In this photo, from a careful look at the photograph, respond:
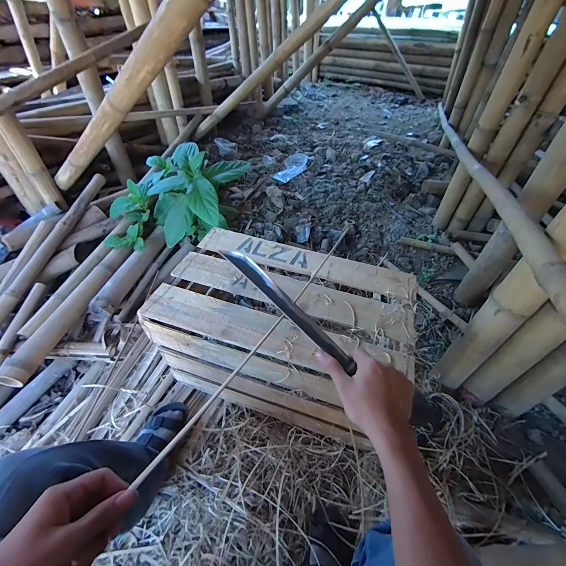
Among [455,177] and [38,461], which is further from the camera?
[455,177]

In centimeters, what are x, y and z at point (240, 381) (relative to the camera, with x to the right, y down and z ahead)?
(-10.3, 24.1, 67.8)

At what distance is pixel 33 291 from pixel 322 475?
1079 mm

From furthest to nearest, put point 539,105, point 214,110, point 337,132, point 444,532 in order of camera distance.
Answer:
point 337,132 → point 214,110 → point 539,105 → point 444,532

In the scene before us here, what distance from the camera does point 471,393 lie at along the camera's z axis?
2.684 feet

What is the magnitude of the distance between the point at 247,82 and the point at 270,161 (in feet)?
1.654

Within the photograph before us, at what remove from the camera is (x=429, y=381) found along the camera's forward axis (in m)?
0.842

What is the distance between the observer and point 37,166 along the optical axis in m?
1.079

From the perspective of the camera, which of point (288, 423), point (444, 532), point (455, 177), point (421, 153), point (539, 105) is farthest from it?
point (421, 153)

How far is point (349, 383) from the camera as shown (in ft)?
1.165

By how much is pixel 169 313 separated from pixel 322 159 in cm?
176.5

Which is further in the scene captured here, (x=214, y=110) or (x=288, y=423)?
(x=214, y=110)

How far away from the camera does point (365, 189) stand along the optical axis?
5.644 ft

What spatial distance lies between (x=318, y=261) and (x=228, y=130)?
6.638 ft

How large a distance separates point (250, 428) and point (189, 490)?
193 millimetres

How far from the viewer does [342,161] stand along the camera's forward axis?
1973 millimetres

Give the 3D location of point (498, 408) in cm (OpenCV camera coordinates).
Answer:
(64.3, 37.1, 80.6)

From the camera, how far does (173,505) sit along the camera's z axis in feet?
2.196

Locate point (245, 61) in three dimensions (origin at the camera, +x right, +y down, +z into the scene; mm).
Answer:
(-310, -1873, 2229)

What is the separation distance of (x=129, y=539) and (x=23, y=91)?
4.428ft

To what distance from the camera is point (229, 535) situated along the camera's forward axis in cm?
59.8

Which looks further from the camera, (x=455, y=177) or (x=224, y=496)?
(x=455, y=177)

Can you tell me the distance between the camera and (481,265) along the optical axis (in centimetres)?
101.7
